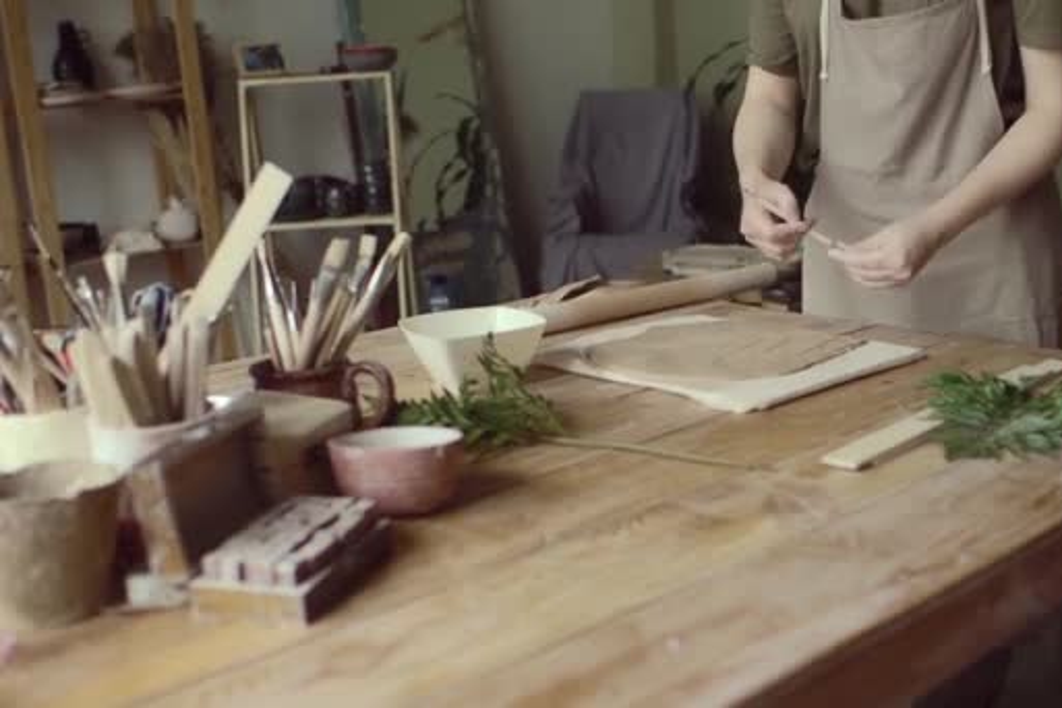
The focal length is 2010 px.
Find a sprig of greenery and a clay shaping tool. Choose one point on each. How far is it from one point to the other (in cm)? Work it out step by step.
Sprig of greenery: pixel (1023, 417), depth ~ 217.9 cm
Clay shaping tool: pixel (239, 243), depth ~ 197.0 cm
Gap in the image plane ~ 82.9 cm
Depth gap = 217.9 - 197.0 = 20.9 cm
Distance = sqrt(gap in the image plane**2 + depth gap**2) = sqrt(82.9**2 + 20.9**2) = 85.5 cm
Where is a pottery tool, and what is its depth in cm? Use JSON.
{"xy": [922, 425], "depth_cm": 217.8}
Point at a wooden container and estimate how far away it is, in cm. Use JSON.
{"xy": [187, 483], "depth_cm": 183.2}
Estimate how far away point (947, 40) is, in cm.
285.6
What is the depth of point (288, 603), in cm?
176.2
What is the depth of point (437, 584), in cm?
182.8
